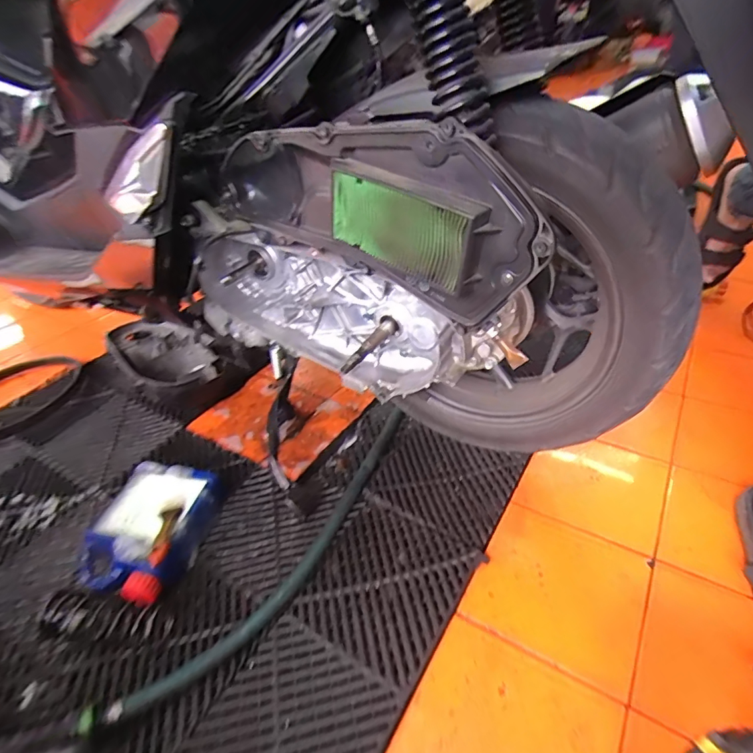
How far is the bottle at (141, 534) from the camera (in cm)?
68.7
